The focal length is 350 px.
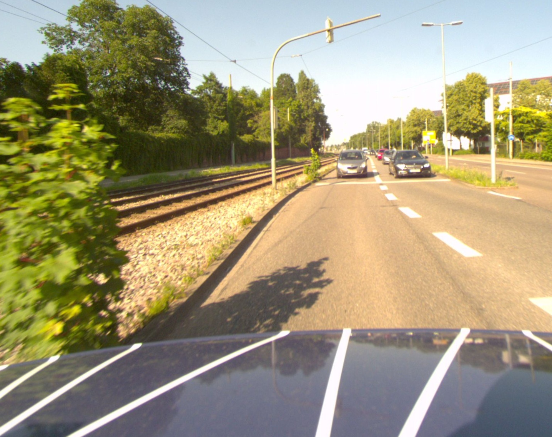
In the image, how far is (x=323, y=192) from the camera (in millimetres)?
13992

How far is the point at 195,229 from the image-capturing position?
8.23m

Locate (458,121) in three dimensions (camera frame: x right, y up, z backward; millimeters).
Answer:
(33737, 17400, -57891)

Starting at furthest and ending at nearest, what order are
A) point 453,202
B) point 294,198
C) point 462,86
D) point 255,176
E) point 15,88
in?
point 462,86 → point 255,176 → point 15,88 → point 294,198 → point 453,202

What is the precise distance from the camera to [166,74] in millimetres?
31712

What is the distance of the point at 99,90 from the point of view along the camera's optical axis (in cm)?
3157

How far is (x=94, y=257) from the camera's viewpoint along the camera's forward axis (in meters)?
2.37

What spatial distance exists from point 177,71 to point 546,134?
3811 centimetres

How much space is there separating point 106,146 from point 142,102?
30.2 feet

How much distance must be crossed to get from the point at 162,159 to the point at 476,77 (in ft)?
187

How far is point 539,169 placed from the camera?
21024 millimetres

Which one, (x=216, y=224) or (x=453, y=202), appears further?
(x=453, y=202)

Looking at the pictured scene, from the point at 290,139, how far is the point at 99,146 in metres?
49.9

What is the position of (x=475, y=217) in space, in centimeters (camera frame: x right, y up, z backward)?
(459, -4, -747)

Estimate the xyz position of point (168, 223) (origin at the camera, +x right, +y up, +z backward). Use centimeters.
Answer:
(-242, -6, -918)

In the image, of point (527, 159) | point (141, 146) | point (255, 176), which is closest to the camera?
point (255, 176)

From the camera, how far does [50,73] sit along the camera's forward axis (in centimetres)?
1875

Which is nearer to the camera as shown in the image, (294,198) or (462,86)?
(294,198)

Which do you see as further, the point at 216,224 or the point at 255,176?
the point at 255,176

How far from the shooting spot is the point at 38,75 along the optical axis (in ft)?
60.4

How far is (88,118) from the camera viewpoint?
68.9 feet

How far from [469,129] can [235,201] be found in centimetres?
5811

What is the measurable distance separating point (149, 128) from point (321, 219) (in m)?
27.2
